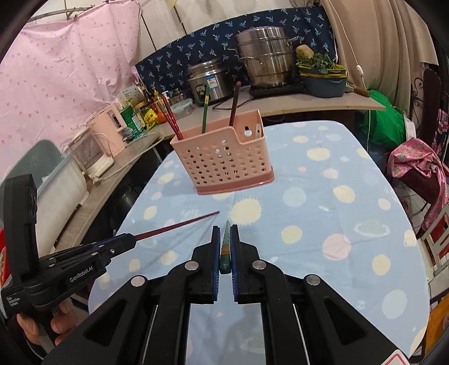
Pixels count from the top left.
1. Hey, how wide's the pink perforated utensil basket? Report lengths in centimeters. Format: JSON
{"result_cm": 17.8}
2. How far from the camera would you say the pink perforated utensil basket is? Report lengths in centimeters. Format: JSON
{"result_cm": 33.9}
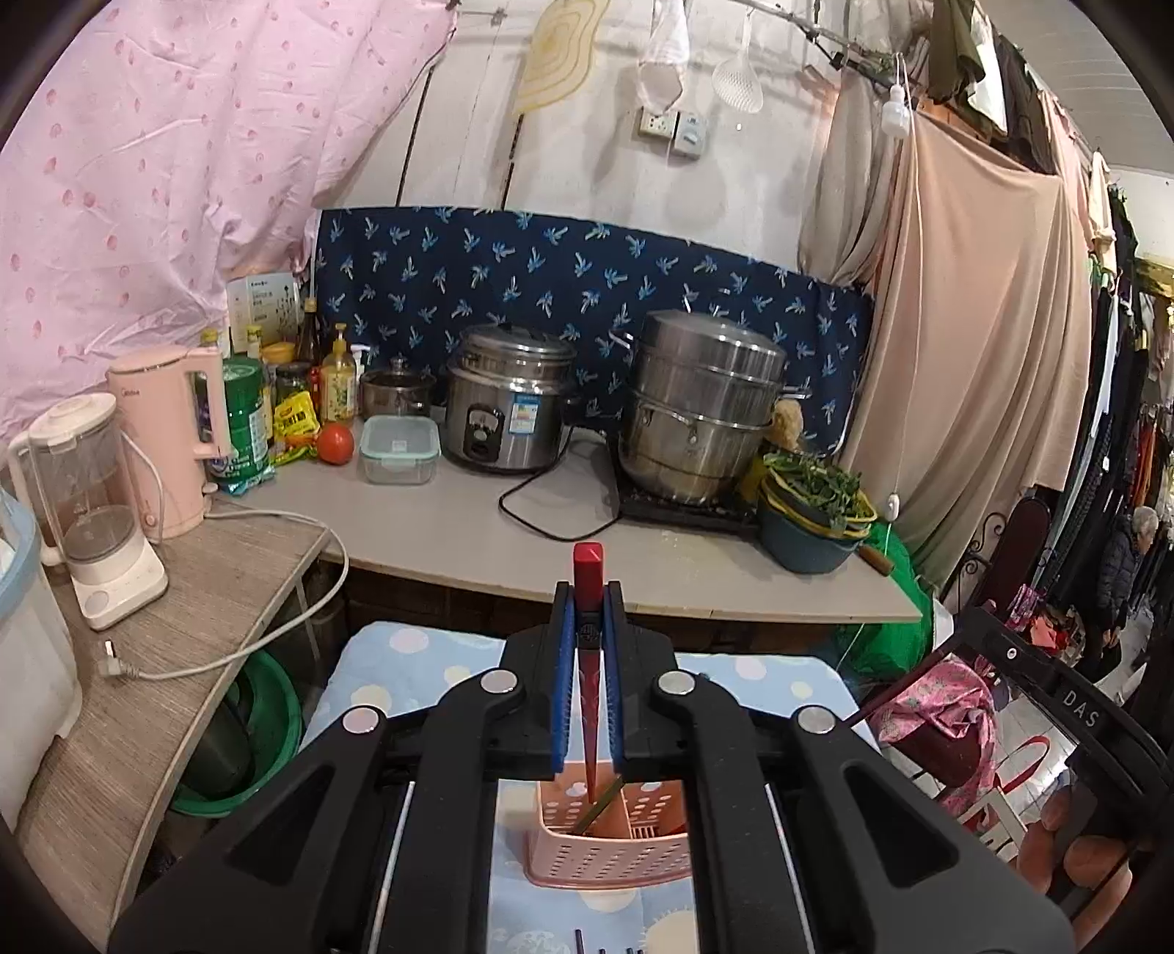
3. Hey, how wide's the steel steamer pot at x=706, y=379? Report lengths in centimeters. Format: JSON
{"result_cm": 26.1}
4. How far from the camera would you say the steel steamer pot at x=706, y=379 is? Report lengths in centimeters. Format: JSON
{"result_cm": 70.9}
